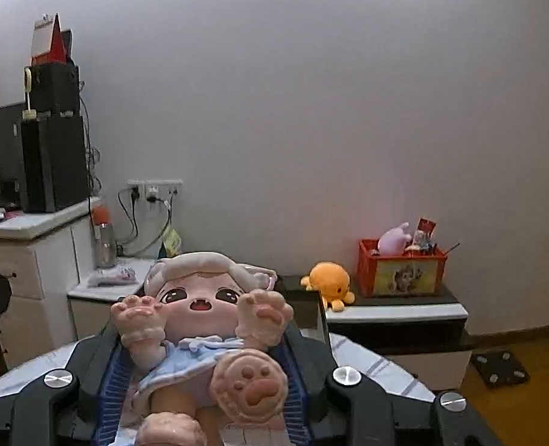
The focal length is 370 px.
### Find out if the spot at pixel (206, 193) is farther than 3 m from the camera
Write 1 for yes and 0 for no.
0

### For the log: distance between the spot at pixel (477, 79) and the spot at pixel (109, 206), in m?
1.68 m

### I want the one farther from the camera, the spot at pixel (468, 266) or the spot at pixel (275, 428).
the spot at pixel (468, 266)

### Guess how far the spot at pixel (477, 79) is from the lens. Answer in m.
1.33 m

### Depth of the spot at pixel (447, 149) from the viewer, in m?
1.40 m

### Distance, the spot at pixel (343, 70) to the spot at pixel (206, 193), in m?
0.74 m

